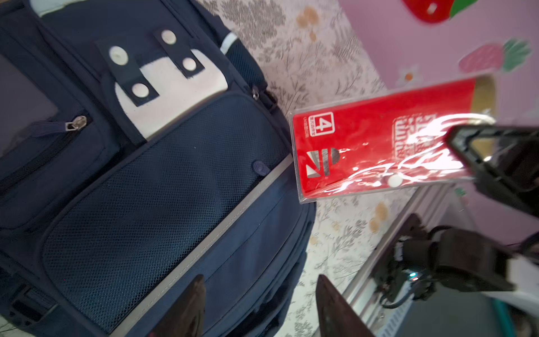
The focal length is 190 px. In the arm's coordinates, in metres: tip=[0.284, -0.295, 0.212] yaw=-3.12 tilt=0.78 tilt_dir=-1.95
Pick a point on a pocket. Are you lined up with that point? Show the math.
Pocket: at (124, 233)
Spot straight below the gripper: (223, 257)
Error right in the picture ≈ -0.087 m
Error up in the picture ≈ 0.022 m
Picture right, in the arm's axes = (cos(yaw), sin(yaw)) = (cos(-3.12), sin(-3.12)) = (-1.000, -0.022)
Picture up, in the arm's axes = (-sin(yaw), cos(yaw)) = (0.022, -1.000)
Move = error right * picture right + error up * picture up = -0.087 * (-1.000, -0.022) + 0.022 * (0.022, -1.000) = (0.087, -0.020) m
Target = tip + move = (0.284, -0.295) + (0.087, -0.020) = (0.371, -0.315) m
Length of the move = sqrt(0.087^2 + (-0.020)^2) = 0.089 m
Lined up (within 0.02 m)? 0.089 >= 0.02, so no
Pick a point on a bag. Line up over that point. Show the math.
Bag: at (148, 192)
Spot straight below the gripper: (223, 257)
Error right in the picture ≈ -0.072 m
Error up in the picture ≈ 0.058 m
Picture right, in the arm's axes = (cos(yaw), sin(yaw)) = (cos(-3.12), sin(-3.12)) = (-1.000, -0.022)
Picture up, in the arm's axes = (-sin(yaw), cos(yaw)) = (0.022, -1.000)
Move = error right * picture right + error up * picture up = -0.072 * (-1.000, -0.022) + 0.058 * (0.022, -1.000) = (0.073, -0.056) m
Target = tip + move = (0.284, -0.295) + (0.073, -0.056) = (0.357, -0.351) m
Length of the move = sqrt(0.073^2 + (-0.056)^2) = 0.092 m
Lined up already (within 0.02 m)? 0.092 >= 0.02, so no
